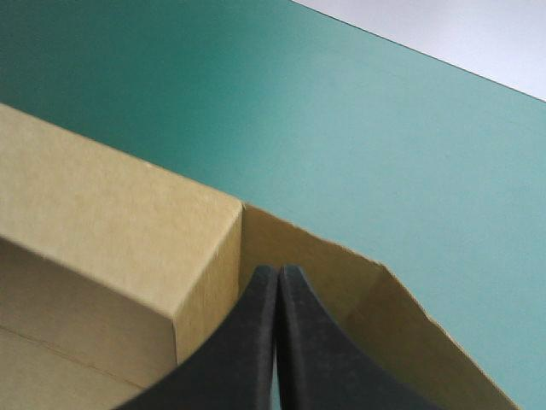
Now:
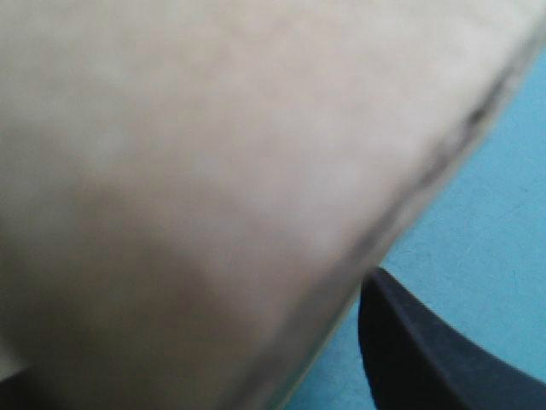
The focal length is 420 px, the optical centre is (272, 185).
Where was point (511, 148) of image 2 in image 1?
[297, 211]
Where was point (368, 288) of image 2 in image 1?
on the gripper
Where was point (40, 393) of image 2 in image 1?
on the gripper
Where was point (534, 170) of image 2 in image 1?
[309, 222]
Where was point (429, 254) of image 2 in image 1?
hidden
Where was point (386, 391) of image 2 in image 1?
on the gripper
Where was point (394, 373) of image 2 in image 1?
on the gripper
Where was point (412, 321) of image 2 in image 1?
on the gripper
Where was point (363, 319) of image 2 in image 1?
on the gripper
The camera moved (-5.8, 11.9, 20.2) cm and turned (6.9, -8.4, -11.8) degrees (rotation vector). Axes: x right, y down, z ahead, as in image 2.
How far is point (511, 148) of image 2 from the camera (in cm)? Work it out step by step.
Same point in image 1: (297, 211)
Lens distortion: small
Corrected for the turn = (297, 211) rotated by (-6.9, 8.4, 11.8) degrees = (349, 274)
Parallax in x = 349 - 511 = -162 px
Pixels from centre = 349 - 272 = 77 px
Depth = (focal length * move right - pixels from centre * move ahead) / parallax = (420 * (-5.8) - 77 * 20.2) / (-162) = (-2436 - 1555.4) / (-162) = -3991.4 / (-162) = 24.6 cm
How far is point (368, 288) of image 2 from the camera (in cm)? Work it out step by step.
Same point in image 1: it moves with the camera, so can't triangulate
Estimated depth ~ 11.2 cm
